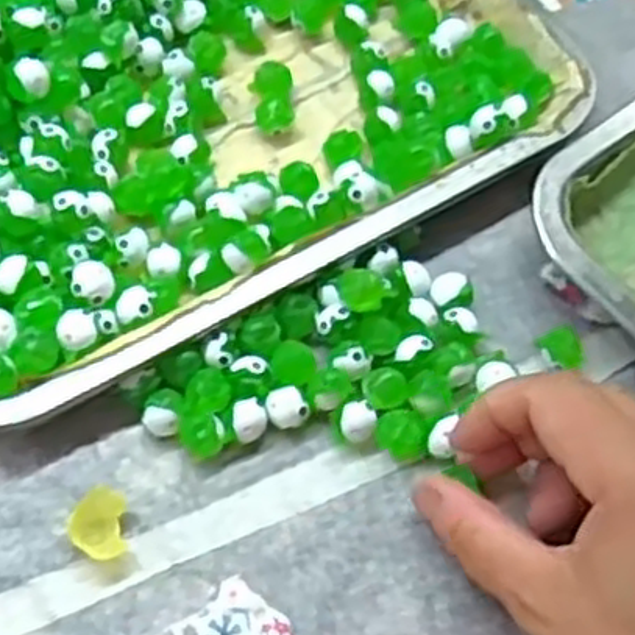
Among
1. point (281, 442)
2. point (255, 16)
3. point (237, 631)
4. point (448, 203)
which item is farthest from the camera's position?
point (255, 16)

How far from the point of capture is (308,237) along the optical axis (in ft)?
1.23

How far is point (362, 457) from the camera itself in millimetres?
359

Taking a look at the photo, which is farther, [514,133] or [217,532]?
[514,133]

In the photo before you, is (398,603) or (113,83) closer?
(398,603)

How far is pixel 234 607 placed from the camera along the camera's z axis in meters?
0.33

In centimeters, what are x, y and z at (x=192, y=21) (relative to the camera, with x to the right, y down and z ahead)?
(-5.2, -12.2, 43.6)

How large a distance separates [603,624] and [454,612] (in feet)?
0.20

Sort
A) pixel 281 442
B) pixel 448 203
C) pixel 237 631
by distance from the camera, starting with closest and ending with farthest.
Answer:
pixel 237 631, pixel 281 442, pixel 448 203

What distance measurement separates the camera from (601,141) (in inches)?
16.31

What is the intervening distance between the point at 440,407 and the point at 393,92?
13.9 centimetres

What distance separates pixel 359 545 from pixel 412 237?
0.390 ft

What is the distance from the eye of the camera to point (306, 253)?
0.37 metres

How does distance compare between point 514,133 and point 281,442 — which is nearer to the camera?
point 281,442

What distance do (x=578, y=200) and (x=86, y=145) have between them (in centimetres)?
18.8

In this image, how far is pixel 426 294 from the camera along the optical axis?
0.39 metres

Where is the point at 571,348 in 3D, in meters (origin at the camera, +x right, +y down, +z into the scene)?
(0.090, 0.012, 0.379)

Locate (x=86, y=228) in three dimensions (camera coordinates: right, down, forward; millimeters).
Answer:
(-83, -32, 373)

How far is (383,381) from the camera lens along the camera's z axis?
36.1cm

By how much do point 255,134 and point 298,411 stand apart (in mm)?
128

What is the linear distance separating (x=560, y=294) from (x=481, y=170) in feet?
0.18

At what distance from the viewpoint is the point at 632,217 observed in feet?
1.37

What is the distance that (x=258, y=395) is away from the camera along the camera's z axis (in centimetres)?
35.5
